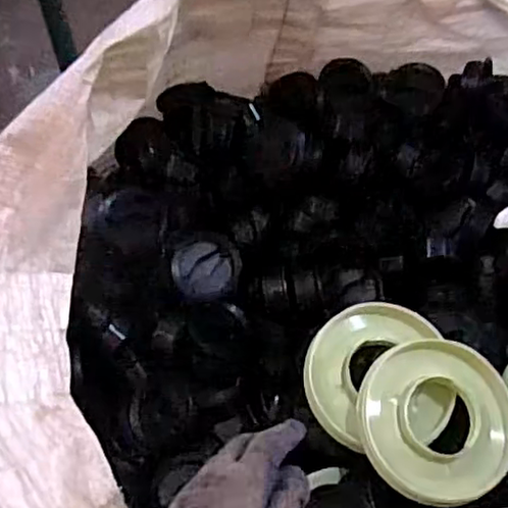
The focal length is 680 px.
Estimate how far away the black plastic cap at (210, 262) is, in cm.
68.6
